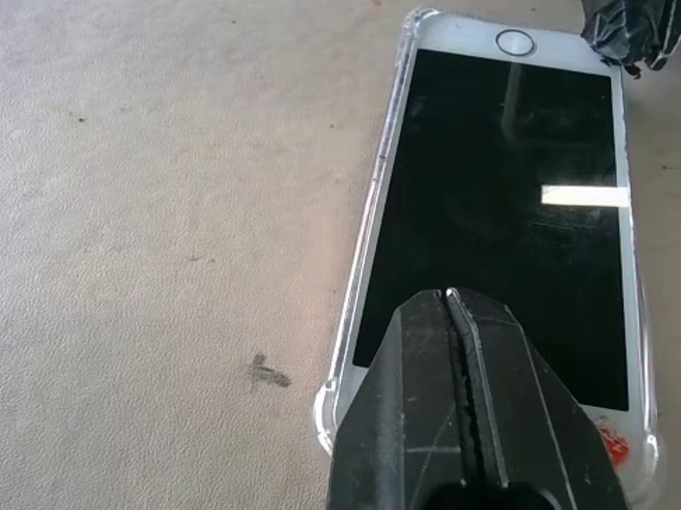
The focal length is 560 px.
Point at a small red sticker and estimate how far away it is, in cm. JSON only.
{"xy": [621, 449], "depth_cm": 10.1}
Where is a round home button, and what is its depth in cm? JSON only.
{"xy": [515, 44], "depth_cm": 15.5}
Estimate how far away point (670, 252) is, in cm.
13.3
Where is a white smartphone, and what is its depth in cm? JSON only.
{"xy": [499, 190], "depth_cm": 13.0}
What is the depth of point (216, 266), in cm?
11.6
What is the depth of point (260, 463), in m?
0.097
